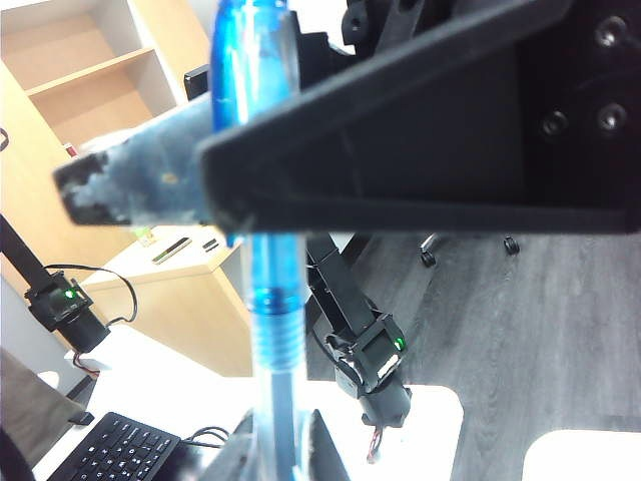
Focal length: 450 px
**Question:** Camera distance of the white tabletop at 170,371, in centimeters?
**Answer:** 74.4 centimeters

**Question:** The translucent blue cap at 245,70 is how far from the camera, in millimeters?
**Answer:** 73 millimeters

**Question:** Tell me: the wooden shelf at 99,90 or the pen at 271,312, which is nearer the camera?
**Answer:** the pen

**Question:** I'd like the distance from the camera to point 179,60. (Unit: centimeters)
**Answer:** 256.2 centimeters

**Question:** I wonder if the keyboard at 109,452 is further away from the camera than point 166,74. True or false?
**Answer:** false

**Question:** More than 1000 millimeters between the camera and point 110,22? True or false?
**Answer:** true

